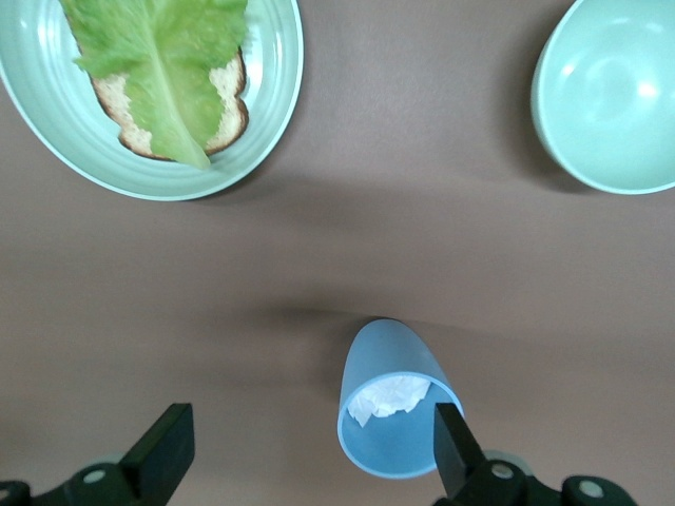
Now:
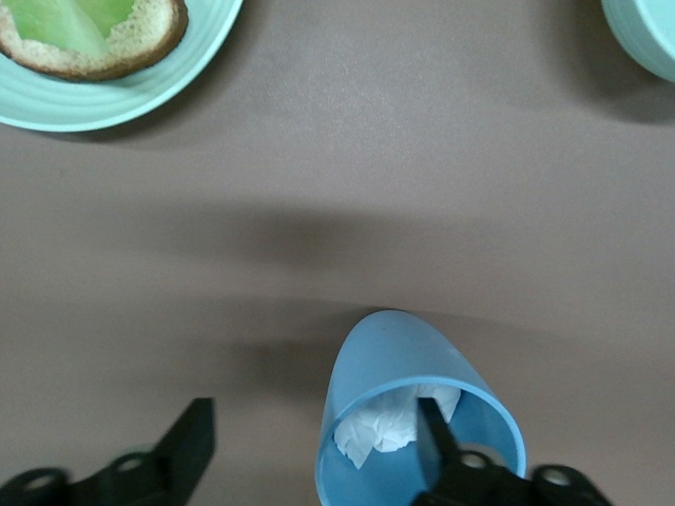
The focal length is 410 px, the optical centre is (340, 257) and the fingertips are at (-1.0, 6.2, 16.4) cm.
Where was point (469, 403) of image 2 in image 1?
[436, 385]
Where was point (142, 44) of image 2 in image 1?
[219, 140]
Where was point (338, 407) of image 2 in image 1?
[349, 388]
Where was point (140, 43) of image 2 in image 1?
[218, 140]
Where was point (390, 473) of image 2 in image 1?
[384, 431]
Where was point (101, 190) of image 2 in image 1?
[193, 234]
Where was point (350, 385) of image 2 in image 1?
[357, 375]
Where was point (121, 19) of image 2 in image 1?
[212, 134]
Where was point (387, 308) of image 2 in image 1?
[385, 317]
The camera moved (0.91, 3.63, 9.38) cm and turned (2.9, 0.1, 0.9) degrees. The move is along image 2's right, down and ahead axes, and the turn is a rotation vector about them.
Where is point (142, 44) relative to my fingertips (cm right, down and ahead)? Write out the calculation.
In image 1: (219, 140)
Lens distortion: small
Without the rotation = (219, 140) rotated by (-2.9, -0.1, -0.9) degrees = (218, 164)
Disparity in y = 164 - 44 = 120 px
Pixels from centre = 164 - 257 = -93 px
Depth = (focal length * move down - pixels from centre * move ahead) / disparity = (410 * 3.63 - (-93) * 9.38) / 120 = (1488.3 - (-872.34)) / 120 = 2360.64 / 120 = 19.7 cm
Right of the camera ≈ -9.6 cm
Down from the camera ≈ -10.4 cm
From the fingertips = (right, down, depth) - fingertips = (-9.6, -10.4, 19.7) - (-1.0, 6.2, 16.4) = (-8.6, -16.6, 3.3) cm
If I closed now, would that point be between the fingertips? no
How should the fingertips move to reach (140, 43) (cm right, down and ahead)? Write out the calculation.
In image 1: (218, 140)
Lens distortion: small
Without the rotation = (218, 140) rotated by (-2.9, -0.1, -0.9) degrees = (217, 164)
Disparity in y = 164 - 43 = 121 px
Pixels from centre = 164 - 257 = -93 px
Depth = (focal length * move down - pixels from centre * move ahead) / disparity = (410 * 3.63 - (-93) * 9.38) / 121 = (1488.3 - (-872.34)) / 121 = 2360.64 / 121 = 19.5 cm
Right of the camera ≈ -9.6 cm
Down from the camera ≈ -10.3 cm
From the fingertips = (right, down, depth) - fingertips = (-9.6, -10.3, 19.5) - (-1.0, 6.2, 16.4) = (-8.6, -16.5, 3.1) cm
If I closed now, would that point be between the fingertips? no
